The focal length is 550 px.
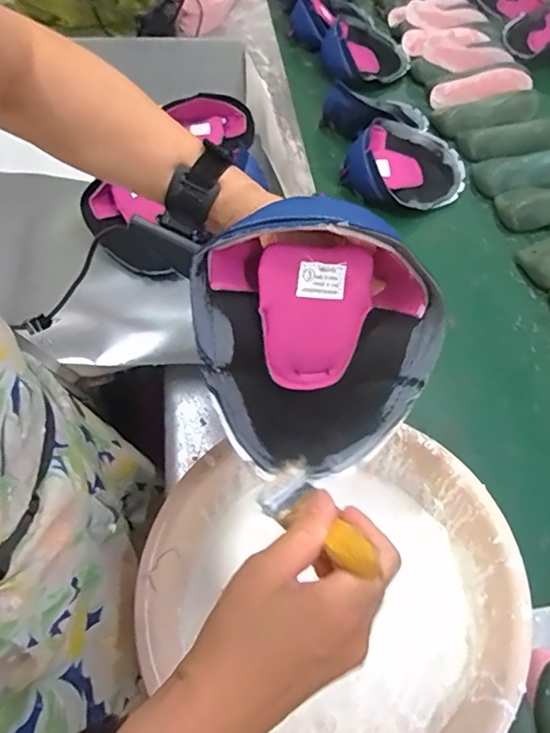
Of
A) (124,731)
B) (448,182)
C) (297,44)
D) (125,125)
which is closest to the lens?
(124,731)

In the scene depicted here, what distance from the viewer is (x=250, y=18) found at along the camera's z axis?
55.51 inches

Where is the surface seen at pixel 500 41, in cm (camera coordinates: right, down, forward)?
(56.1, -80.8, 129.4)

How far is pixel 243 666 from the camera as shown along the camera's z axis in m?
0.27

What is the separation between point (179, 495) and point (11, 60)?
354 millimetres

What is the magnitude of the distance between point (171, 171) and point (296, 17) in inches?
46.96

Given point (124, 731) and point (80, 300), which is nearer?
point (124, 731)

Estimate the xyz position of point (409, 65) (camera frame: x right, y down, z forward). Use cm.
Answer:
(31.9, -71.2, 124.8)

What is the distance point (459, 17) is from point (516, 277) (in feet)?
2.94

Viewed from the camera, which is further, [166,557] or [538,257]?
[538,257]

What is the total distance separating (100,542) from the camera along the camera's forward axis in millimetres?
498

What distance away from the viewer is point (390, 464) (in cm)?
56.3

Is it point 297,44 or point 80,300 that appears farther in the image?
point 297,44

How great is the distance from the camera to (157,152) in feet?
1.36

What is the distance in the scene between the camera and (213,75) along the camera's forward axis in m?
1.02

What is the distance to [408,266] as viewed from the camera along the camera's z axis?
1.247ft

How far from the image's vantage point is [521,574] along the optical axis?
1.485 ft

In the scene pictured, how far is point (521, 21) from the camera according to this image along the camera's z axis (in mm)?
1370

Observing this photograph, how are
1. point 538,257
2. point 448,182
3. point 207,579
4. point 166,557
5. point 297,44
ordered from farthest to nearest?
1. point 297,44
2. point 448,182
3. point 538,257
4. point 207,579
5. point 166,557

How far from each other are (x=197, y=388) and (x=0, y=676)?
36.8 cm

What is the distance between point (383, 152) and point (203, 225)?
65.1 centimetres

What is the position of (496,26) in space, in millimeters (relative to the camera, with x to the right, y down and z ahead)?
(564, -865, 1322)

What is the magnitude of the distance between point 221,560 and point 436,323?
321 millimetres
